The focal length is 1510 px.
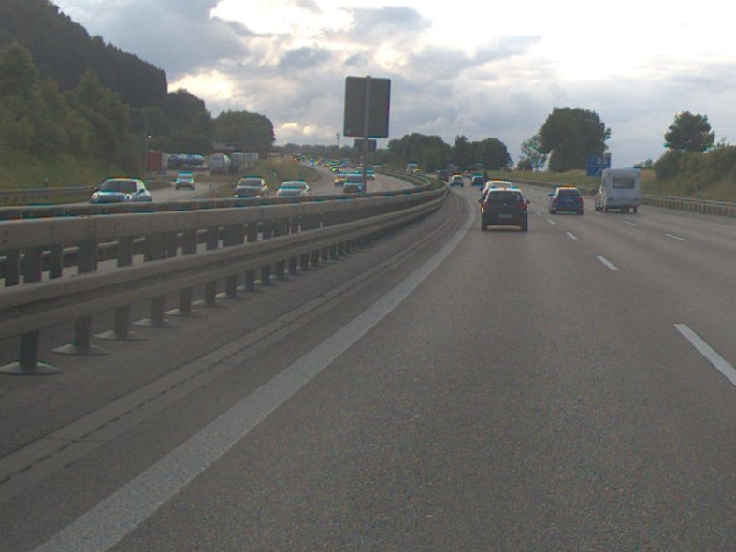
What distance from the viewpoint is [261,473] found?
8212 mm

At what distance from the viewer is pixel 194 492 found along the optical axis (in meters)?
7.76

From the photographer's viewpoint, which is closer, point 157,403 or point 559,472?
point 559,472

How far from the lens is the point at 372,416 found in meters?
10.2

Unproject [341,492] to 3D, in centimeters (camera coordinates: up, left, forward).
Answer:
(-102, 12, 766)

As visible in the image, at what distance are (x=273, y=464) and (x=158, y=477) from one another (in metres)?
0.67

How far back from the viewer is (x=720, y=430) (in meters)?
9.42

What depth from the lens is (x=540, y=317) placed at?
17.9m

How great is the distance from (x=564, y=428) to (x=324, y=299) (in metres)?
10.9

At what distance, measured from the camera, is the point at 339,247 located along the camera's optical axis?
3091 centimetres

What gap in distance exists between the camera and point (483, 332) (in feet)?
52.4

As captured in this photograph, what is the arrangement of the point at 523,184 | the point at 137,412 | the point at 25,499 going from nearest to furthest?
1. the point at 25,499
2. the point at 137,412
3. the point at 523,184

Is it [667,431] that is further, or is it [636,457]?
[667,431]

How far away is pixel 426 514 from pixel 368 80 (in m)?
36.2

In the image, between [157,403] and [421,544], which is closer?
[421,544]

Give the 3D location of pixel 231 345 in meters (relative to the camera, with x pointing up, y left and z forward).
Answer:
(-0.62, 1.26, 14.56)

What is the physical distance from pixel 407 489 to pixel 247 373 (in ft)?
15.9

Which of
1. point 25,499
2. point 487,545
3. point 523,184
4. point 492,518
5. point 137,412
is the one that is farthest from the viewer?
point 523,184

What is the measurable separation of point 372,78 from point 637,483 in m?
35.5

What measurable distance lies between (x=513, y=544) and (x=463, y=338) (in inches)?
347

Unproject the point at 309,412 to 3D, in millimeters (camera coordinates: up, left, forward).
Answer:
(-863, 380, 10345)

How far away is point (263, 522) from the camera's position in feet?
22.9

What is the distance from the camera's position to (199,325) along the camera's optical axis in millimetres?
16110
